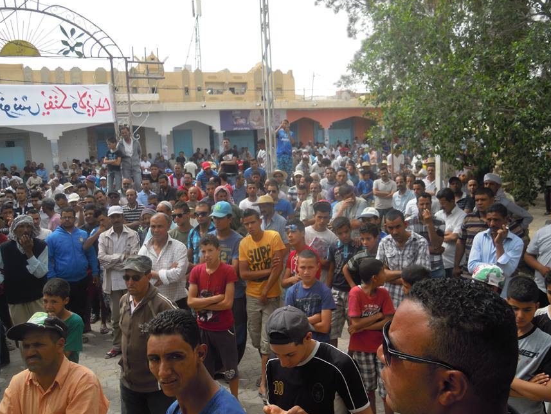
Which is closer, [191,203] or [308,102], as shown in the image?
[191,203]

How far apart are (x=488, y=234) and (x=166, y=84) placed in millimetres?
27963

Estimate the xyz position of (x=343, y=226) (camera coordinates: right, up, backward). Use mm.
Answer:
(751, -212, -5641)

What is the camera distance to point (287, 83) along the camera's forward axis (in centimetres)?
3540

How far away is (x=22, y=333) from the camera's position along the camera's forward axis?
9.81 feet

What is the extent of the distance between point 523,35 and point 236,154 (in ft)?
27.0

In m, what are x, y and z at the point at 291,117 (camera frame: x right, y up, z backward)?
(1.06, 5.88, -33.73)

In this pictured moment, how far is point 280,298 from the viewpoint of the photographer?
221 inches

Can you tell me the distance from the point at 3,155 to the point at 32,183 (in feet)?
25.7

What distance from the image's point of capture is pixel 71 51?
40.5ft

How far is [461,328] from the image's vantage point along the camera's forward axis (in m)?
1.21

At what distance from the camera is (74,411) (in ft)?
9.25

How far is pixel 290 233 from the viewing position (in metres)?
5.40

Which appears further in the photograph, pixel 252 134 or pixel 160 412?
pixel 252 134

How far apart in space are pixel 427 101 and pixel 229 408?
19.5 feet

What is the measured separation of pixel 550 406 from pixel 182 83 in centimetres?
2980

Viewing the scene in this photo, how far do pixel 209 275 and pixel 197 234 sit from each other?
1446mm

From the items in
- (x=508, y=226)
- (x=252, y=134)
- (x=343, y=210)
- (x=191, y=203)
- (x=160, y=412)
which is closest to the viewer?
(x=160, y=412)

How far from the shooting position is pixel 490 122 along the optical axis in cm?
664

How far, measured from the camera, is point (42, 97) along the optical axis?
17.9m

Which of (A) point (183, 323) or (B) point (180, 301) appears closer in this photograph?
(A) point (183, 323)

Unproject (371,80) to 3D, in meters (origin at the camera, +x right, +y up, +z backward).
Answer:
(1.70, 2.23, -9.03)

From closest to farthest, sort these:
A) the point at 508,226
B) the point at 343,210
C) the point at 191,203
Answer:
the point at 508,226
the point at 343,210
the point at 191,203
